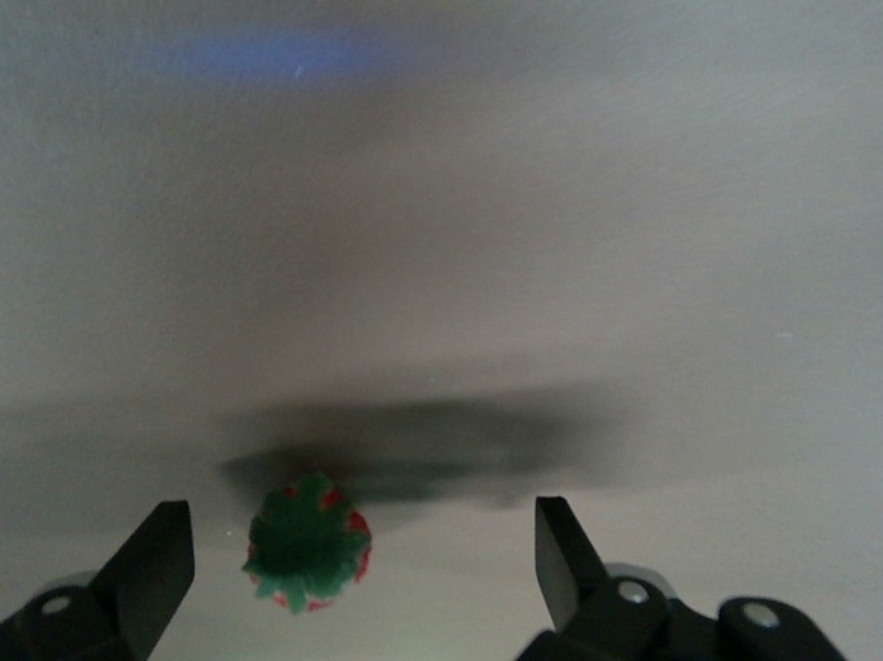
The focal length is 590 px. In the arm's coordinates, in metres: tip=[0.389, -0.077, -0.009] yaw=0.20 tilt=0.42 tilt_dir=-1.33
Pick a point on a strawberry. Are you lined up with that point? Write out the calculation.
Strawberry: pixel (307, 545)
Spot straight below the gripper: (365, 513)
Offset right in the image ≈ -0.014 m
Offset up in the image ≈ 0.008 m (measured in the arm's xy plane; from this camera angle, the point appears below the landing spot)
Image right, in the arm's axes = (cos(yaw), sin(yaw)) = (cos(0.20), sin(0.20)) = (0.980, 0.199)
Image up, in the arm's axes = (-sin(yaw), cos(yaw)) = (-0.199, 0.980)
Move = offset right × image right + offset up × image up = -0.014 × (0.980, 0.199) + 0.008 × (-0.199, 0.980) = (-0.015, 0.005) m
Target = tip + move = (0.389, -0.077) + (-0.015, 0.005) = (0.374, -0.072) m
Length of the move = √((-0.015)² + 0.005²) = 0.016 m
Lined up (within 0.02 m)? 0.016 < 0.02, so yes
